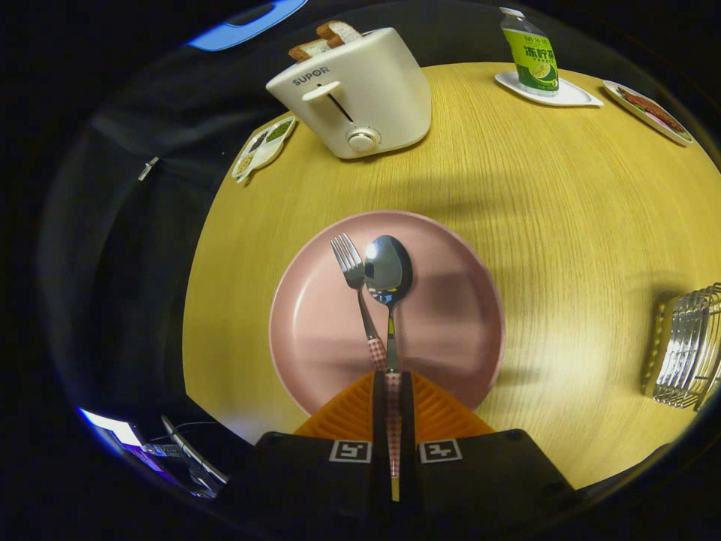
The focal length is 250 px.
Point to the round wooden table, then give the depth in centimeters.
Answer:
(570, 225), 14.1 centimeters

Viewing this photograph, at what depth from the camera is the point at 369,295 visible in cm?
20.0

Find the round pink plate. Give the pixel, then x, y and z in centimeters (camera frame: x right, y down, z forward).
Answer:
(450, 315), at (6.3, 3.7, 16.3)

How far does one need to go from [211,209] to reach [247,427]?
0.514 metres

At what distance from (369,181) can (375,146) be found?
0.046 m

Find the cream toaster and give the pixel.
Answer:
(356, 94)

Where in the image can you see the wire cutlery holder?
[698, 342]

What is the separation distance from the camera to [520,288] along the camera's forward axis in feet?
0.495

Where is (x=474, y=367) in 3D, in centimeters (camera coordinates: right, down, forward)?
(7.5, 7.5, 14.1)

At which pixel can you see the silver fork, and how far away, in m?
(352, 270), 0.211 m

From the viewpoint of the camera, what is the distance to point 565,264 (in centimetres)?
13.7

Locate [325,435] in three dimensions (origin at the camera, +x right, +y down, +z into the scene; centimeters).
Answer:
(-1.6, 6.8, 7.0)

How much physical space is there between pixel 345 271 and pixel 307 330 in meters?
0.072

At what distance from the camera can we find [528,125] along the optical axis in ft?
0.594

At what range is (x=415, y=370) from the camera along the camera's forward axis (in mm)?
164

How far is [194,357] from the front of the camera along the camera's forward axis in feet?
1.148

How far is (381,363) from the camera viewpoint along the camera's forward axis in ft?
0.562

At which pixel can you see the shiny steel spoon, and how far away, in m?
(387, 274), 0.187 m

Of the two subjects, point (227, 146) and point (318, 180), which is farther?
point (227, 146)

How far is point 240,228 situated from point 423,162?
0.296 metres

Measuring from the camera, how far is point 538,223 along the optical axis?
0.156 m

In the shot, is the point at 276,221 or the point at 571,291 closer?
the point at 571,291

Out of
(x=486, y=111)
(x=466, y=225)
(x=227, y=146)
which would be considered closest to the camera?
(x=466, y=225)
